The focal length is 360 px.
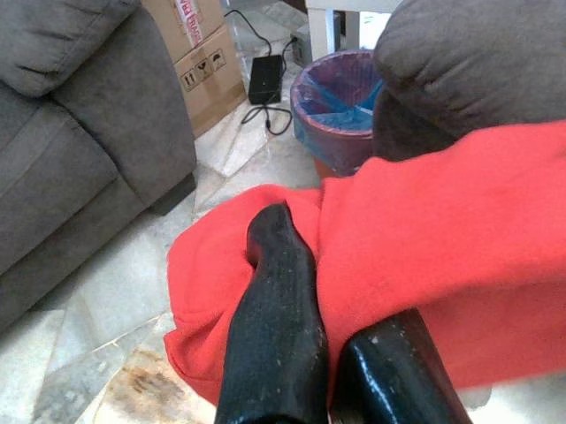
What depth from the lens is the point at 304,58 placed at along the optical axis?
1.150m

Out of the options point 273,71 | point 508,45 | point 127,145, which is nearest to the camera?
point 508,45

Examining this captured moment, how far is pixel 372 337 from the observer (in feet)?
0.176

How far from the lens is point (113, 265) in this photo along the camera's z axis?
0.872 metres

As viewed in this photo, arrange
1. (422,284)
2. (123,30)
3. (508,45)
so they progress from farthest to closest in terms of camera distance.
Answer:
(123,30) → (508,45) → (422,284)

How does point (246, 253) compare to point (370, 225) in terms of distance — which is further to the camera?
point (246, 253)

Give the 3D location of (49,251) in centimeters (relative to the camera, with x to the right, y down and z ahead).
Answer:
(-46.9, 8.0, 70.9)

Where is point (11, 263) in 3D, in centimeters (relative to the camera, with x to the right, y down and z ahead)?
(-49.8, 9.6, 65.0)

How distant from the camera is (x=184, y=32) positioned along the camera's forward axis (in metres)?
0.872

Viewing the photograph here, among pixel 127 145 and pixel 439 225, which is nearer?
pixel 439 225

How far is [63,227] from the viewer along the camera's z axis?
702 millimetres

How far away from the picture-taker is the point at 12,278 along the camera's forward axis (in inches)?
26.94

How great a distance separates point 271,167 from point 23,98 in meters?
0.557

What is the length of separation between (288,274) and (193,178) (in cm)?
91.5

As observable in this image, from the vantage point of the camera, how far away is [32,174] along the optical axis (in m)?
0.589

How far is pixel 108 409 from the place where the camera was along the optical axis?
0.701 m

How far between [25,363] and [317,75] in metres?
0.889

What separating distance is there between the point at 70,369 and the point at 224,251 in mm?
836

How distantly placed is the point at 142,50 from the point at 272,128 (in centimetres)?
46.8

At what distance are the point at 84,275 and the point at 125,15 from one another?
602mm

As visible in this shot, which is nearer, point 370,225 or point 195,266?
point 370,225

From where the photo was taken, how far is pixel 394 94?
37.5 cm

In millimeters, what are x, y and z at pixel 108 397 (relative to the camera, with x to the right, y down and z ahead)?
(-353, 373, 713)
